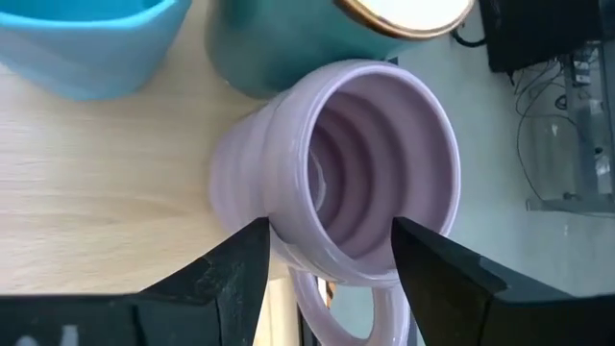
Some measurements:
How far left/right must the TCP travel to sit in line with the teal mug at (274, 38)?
2.3 cm left.
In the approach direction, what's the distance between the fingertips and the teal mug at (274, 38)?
4.3 cm.
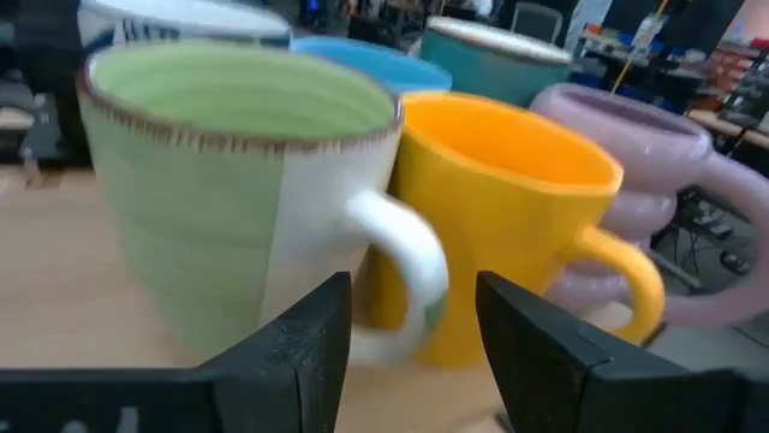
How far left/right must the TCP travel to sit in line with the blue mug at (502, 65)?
5.5 cm right.
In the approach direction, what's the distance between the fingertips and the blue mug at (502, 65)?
13.2 cm.
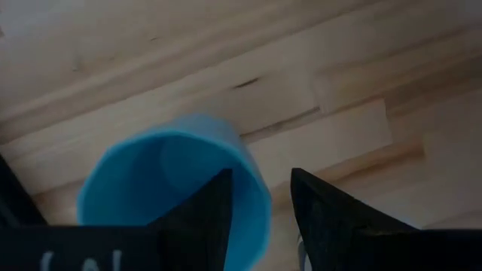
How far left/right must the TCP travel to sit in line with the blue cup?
7.4 cm left.
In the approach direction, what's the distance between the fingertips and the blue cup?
2.6 cm.
